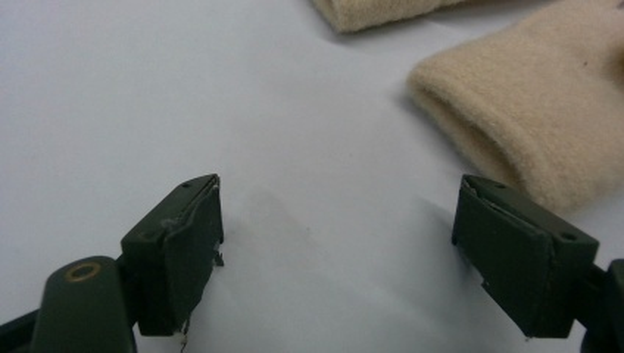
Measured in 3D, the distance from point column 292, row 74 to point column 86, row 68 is 93 mm.
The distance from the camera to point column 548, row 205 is 98 mm.
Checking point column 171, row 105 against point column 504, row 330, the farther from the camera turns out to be point column 171, row 105.
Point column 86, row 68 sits 144 mm from the camera.
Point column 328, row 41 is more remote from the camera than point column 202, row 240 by 75 mm.
